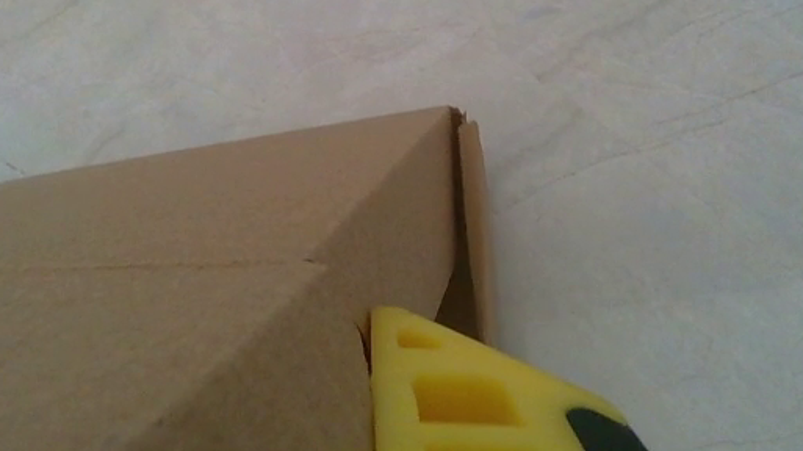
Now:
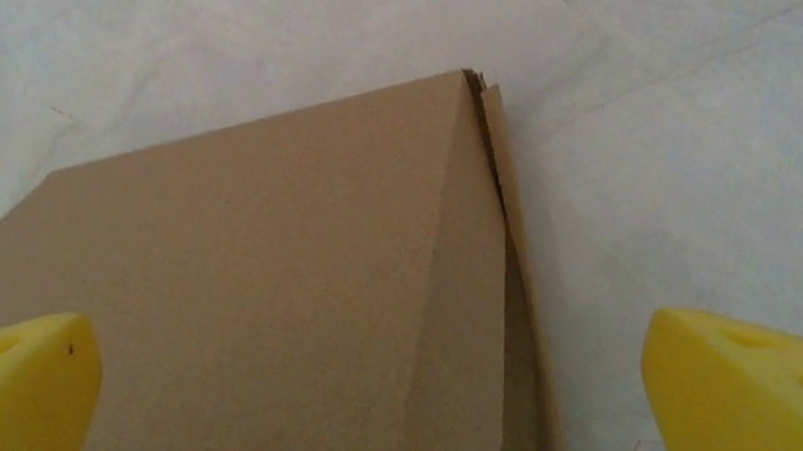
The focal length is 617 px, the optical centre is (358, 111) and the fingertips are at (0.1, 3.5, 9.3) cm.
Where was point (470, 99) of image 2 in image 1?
[448, 128]
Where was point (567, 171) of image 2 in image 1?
[537, 236]
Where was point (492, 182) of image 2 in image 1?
[453, 207]
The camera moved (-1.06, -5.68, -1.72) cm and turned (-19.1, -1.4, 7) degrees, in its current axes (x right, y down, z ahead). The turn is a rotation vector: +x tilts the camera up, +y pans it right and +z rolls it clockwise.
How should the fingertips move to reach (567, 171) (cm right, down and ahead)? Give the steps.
Match in image 1: (537, 236)
Lens distortion: small
Corrected for the turn = (537, 236) rotated by (19.1, 1.4, -7) degrees = (554, 5)
Parallax in y = 5 − 171 = -166 px
Pixels from centre = 5 − 111 = -106 px
Depth = (focal length × move down − pixels from centre × move ahead) / parallax = (617 × (-5.68) − (-106) × (-1.72)) / (-166) = (-3504.56 − 182.32) / (-166) = -3686.88 / (-166) = 22.2 cm
Right of the camera = (x − centre x) × depth / focal length = (567 − 358) × 22.2 / 617 = 7.5 cm
Down from the camera = (y − centre y) × depth / focal length = (171 − 111) × 22.2 / 617 = 2.2 cm
Offset = (right, down, depth) − fingertips = (7.5, 2.2, 22.2) − (0.1, 3.5, 9.3) = (7.4, -1.3, 12.9) cm
Between the fingers? no
